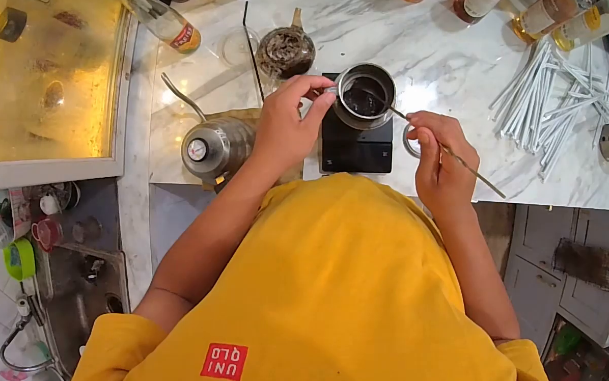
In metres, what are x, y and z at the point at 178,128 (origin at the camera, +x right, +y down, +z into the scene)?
(-0.263, -0.131, 0.612)

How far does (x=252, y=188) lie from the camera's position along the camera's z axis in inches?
15.06

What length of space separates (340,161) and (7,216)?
3.829ft

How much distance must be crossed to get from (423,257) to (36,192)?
891 mm

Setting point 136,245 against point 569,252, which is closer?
point 136,245

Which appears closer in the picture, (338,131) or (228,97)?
(228,97)

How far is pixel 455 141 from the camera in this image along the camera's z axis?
0.952 feet

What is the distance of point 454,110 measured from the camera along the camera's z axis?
56.0 cm

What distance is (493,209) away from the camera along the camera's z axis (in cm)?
127.6

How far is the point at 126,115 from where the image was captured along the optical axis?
601 mm

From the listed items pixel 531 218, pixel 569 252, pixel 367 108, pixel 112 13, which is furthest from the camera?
pixel 531 218

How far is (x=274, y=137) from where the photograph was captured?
368 millimetres

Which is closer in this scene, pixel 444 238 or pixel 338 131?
pixel 444 238

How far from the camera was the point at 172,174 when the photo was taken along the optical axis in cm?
61.8

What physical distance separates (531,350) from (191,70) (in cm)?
74.5

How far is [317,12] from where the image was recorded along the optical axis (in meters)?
0.56

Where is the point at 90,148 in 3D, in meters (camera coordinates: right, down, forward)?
(-0.407, -0.083, 0.496)

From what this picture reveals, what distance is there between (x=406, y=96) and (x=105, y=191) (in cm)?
68.0

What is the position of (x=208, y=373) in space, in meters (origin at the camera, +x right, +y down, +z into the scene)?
(-0.059, 0.116, 0.168)

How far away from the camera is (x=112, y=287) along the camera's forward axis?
854 millimetres

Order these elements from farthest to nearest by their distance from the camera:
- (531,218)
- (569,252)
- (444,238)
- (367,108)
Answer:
(531,218) → (569,252) → (367,108) → (444,238)

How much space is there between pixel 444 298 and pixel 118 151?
2.105 feet

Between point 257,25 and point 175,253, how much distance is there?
461mm
